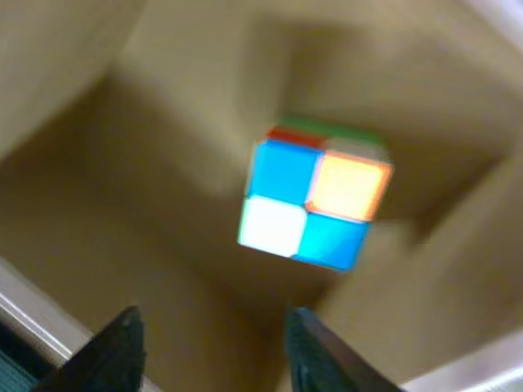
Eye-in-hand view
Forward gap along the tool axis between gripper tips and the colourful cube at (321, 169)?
5.8 cm

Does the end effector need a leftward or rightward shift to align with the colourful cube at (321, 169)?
right

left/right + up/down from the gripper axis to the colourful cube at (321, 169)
right by 4.0 cm, up by 2.3 cm

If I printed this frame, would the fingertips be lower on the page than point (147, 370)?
no

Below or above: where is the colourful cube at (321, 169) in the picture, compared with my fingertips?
above

